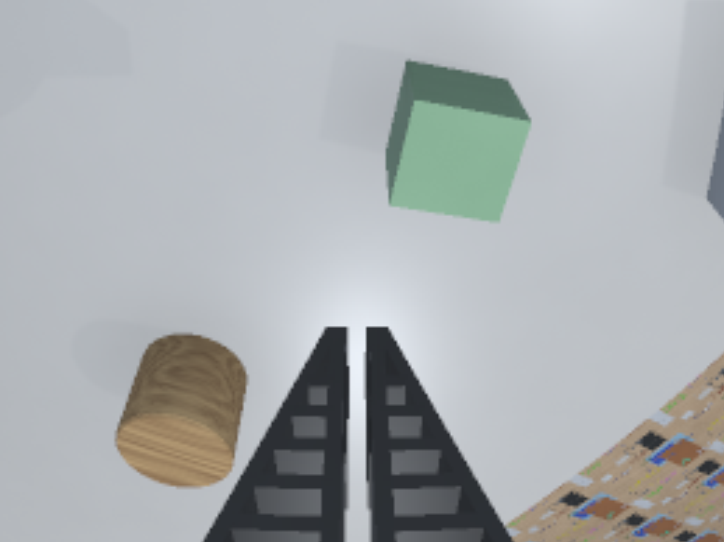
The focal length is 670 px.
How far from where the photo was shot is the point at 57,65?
24.1 cm

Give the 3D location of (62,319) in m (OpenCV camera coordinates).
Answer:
(-0.153, 0.028, 0.321)

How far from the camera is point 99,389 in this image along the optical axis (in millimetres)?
352

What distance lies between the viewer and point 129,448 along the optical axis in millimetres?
295

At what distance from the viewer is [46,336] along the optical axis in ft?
1.079

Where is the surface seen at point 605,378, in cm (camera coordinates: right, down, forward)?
(13.1, 6.1, 34.7)

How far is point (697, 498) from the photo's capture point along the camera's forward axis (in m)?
1.681

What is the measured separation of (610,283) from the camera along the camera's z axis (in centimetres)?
30.8

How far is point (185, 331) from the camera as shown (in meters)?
0.324

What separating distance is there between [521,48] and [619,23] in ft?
0.134

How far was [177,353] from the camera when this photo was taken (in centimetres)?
31.2
